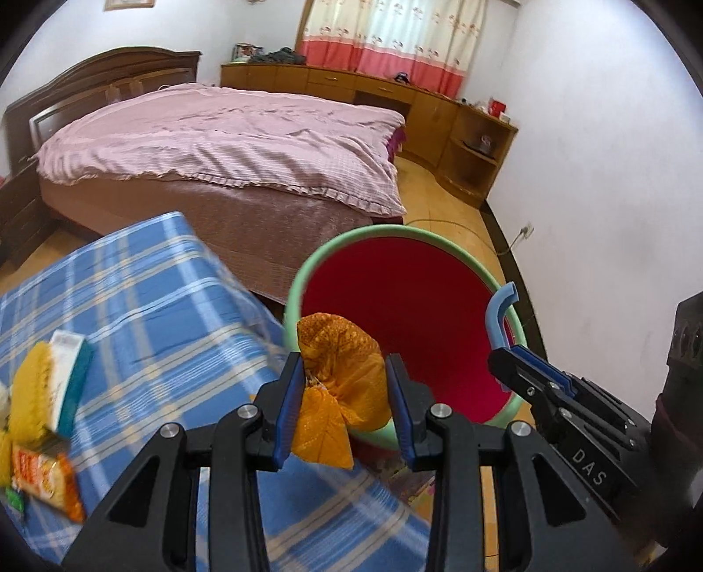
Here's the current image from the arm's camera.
red bin (x, y):
(409, 308)
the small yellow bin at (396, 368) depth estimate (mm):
small yellow bin not found
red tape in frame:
nope
